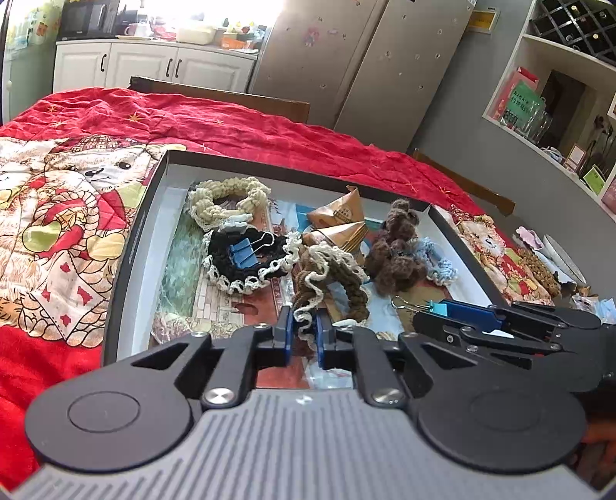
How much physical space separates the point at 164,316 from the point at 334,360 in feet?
0.356

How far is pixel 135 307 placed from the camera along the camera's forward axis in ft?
0.466

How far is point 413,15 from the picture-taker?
983mm

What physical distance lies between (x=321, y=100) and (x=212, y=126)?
1037 millimetres

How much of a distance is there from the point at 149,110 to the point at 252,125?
0.172 meters

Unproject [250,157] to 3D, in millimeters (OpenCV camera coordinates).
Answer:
(-70, -113, 357)

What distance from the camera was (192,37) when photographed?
4.197 ft

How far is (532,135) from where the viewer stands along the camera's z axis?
0.896 m

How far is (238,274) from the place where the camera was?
0.593ft

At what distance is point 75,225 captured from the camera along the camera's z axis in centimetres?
17.1

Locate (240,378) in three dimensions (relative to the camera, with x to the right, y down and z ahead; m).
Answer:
(-0.017, 0.034, 0.066)

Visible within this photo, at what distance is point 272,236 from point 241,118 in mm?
320

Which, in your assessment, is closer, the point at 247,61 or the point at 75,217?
the point at 75,217

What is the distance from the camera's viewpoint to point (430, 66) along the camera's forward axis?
3.869 ft

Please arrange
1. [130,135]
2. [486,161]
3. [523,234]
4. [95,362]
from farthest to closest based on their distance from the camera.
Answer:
[486,161] → [523,234] → [130,135] → [95,362]

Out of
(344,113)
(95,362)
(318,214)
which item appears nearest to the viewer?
(95,362)

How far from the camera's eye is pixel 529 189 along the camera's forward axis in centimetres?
84.1

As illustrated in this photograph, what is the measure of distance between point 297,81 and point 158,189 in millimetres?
1201

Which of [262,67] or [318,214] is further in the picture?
[262,67]

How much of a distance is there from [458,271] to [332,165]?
0.239 metres

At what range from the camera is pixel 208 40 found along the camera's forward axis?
4.416 feet

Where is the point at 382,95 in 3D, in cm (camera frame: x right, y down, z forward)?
(39.1, -75.0, 127.2)

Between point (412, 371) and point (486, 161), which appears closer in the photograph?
point (412, 371)
